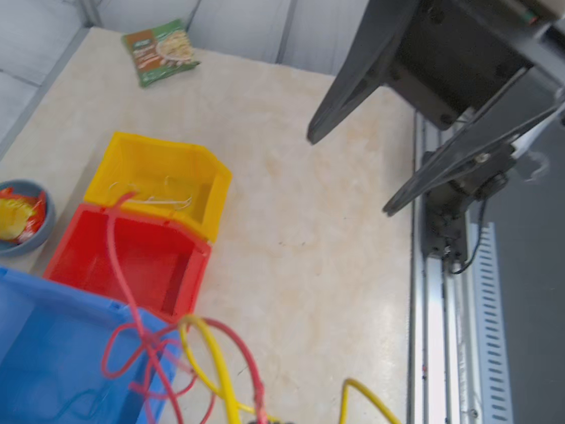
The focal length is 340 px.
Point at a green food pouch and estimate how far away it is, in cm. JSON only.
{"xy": [160, 47], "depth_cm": 68.6}
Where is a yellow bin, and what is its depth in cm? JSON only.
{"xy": [177, 178], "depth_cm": 56.1}
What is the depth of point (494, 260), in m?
0.53
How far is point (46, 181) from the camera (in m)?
0.56
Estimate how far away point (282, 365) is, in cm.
45.1
